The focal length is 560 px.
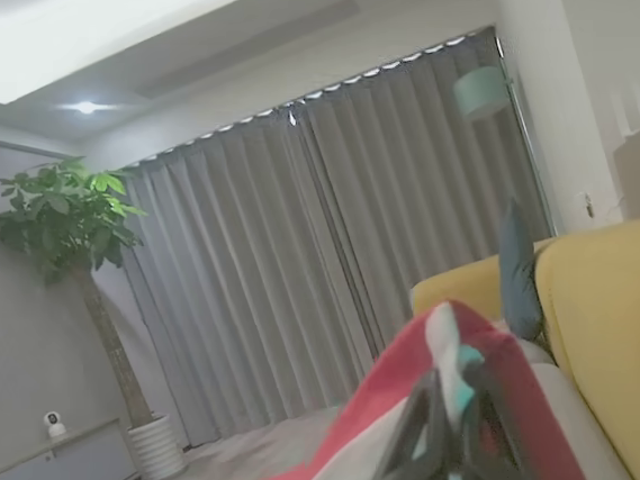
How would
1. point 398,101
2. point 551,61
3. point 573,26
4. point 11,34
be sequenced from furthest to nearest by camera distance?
point 398,101 → point 11,34 → point 551,61 → point 573,26

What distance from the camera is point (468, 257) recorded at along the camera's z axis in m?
3.679

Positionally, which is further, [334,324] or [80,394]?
[334,324]

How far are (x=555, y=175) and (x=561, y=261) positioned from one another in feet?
5.587

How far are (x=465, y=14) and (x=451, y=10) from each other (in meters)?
0.089

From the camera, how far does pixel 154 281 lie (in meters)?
4.335

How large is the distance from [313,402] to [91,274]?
1.602 meters

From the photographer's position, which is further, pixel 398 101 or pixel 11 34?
pixel 398 101

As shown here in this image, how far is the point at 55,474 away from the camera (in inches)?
105.82

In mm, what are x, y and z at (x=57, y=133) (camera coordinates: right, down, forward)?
(-1681, -667, 4283)

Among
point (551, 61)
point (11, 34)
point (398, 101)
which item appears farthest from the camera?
point (398, 101)

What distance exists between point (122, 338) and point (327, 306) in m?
1.380

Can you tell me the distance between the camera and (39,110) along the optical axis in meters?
3.942

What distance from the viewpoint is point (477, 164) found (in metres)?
3.690

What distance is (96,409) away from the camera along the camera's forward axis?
3.583 metres

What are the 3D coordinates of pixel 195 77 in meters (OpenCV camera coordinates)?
(-0.766, -1.024, 4.085)

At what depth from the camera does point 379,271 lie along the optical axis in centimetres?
385.6

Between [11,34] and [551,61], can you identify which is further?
[11,34]

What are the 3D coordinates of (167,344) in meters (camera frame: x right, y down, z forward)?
(-1.089, 0.771, 4.289)

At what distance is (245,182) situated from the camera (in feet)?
13.615

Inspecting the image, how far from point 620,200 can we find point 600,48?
0.469 metres

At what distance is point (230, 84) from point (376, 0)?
3.697 feet

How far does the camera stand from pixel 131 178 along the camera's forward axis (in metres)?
4.409
